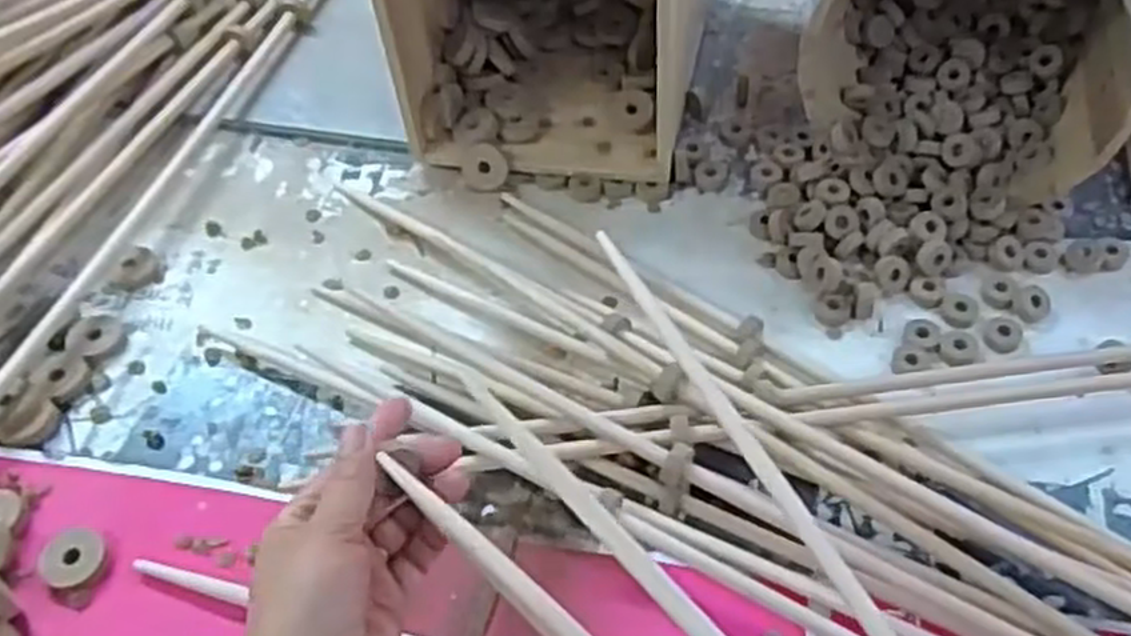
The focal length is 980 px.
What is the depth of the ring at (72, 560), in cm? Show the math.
Edges: (36, 561), (107, 561)
True size ≈ 4.0 cm
Size in the image = 107 − 36 = 71 px
Depth = focal length × true size ÷ size in the image = 980 × 4.0 ÷ 71 = 55.2 cm
